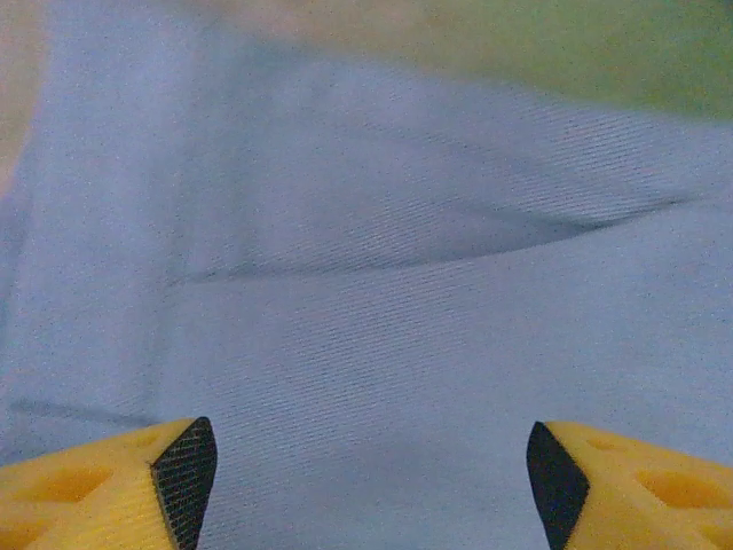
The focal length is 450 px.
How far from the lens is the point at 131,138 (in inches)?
5.34

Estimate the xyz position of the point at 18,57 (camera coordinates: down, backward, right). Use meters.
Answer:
(-0.064, -0.132, -0.103)

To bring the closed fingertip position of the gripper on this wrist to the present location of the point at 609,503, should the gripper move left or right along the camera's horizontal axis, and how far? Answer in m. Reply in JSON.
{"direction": "right", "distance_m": 0.034}

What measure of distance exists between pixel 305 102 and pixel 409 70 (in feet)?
0.12

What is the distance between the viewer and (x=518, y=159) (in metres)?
0.15

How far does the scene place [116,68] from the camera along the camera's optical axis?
0.14 meters

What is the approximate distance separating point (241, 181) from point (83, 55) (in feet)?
0.20

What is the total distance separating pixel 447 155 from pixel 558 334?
71mm

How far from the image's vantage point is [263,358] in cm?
13.9

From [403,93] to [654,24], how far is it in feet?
0.32

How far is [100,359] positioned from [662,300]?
0.19 meters

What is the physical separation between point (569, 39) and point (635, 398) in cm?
12.7

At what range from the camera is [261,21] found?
14.2 centimetres

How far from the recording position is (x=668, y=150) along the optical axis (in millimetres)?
160

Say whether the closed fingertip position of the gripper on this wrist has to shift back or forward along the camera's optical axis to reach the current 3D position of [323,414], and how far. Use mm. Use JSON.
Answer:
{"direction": "forward", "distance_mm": 46}

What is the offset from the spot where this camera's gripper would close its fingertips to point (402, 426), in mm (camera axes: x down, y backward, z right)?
(19, -49, 11)

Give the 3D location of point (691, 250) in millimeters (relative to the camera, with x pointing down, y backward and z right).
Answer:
(-9, -160, 117)

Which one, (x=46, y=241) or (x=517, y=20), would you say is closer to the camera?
(x=46, y=241)

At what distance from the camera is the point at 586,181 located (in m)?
0.15

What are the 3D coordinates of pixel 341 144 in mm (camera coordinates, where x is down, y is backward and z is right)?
(-42, -144, -8)

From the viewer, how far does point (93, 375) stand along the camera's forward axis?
133 millimetres

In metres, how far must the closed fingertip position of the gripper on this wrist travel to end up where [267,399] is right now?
0.06

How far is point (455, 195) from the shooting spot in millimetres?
149

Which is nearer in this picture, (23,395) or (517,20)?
(23,395)
